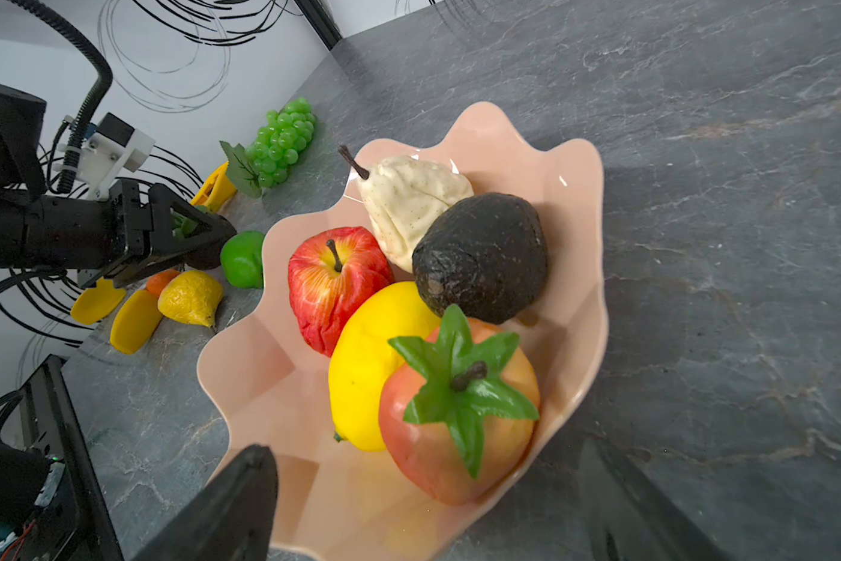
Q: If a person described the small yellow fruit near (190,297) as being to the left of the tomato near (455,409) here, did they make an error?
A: No.
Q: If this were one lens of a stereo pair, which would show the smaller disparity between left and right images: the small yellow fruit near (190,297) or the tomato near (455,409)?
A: The small yellow fruit.
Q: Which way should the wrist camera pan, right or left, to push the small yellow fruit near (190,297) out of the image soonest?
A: Right.
